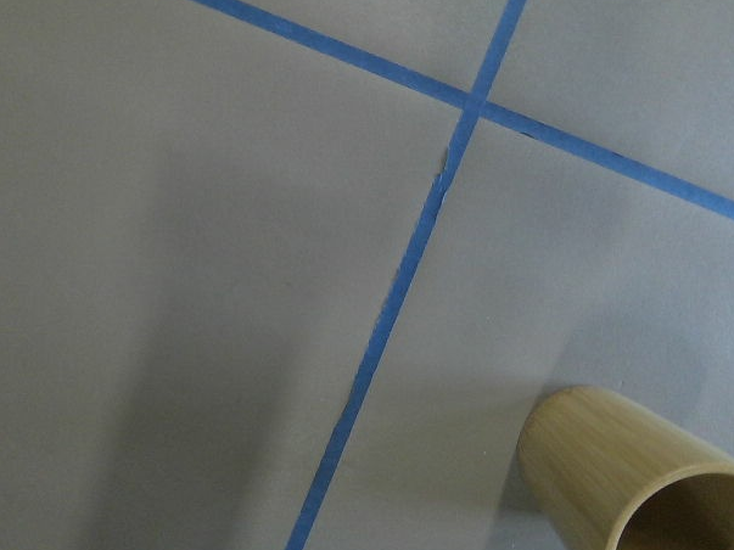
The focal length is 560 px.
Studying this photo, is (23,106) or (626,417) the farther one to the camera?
(23,106)

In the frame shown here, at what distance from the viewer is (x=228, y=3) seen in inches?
12.95

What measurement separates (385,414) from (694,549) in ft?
0.579

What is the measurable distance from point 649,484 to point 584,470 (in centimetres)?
3.9

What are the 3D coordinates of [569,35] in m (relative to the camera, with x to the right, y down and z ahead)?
(0.119, -0.140, 0.329)

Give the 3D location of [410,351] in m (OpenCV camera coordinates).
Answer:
(0.026, 0.046, 0.337)

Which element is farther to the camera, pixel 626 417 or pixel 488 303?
pixel 488 303

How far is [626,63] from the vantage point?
12.98 inches

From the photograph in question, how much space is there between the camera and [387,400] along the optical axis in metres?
0.338

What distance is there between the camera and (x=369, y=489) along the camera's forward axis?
34.0cm

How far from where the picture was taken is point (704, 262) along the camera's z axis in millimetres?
334

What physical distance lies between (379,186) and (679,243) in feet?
0.598

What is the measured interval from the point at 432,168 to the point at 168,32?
0.570ft

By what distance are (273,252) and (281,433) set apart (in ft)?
0.357

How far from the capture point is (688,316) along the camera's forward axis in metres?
0.335

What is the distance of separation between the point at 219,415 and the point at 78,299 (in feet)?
0.356

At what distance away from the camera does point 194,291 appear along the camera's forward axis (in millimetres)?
335

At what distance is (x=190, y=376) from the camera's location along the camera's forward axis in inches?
13.27

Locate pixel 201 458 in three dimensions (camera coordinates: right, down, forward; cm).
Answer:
(-9.9, 11.0, 33.9)

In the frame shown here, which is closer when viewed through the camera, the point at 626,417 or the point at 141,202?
the point at 626,417

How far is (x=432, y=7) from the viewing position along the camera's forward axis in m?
0.329
